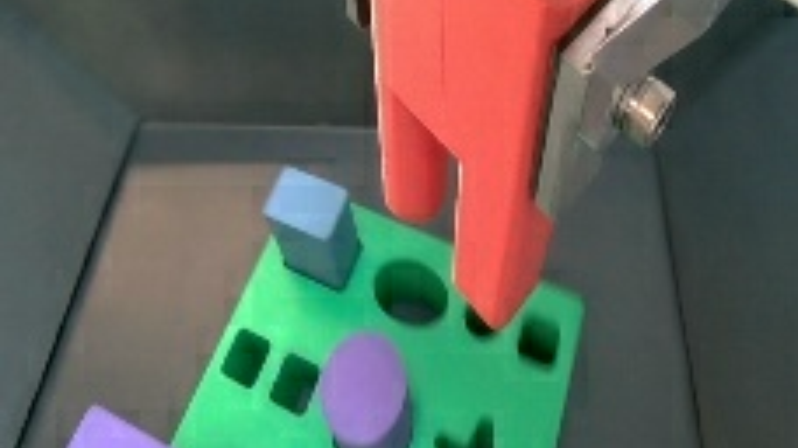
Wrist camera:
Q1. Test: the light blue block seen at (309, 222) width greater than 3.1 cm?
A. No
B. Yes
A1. B

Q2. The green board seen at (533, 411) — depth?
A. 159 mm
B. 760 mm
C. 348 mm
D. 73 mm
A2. C

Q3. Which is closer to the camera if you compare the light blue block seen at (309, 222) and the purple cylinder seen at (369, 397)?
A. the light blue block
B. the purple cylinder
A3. B

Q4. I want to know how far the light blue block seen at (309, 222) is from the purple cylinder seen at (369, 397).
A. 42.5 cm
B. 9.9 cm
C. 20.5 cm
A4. B

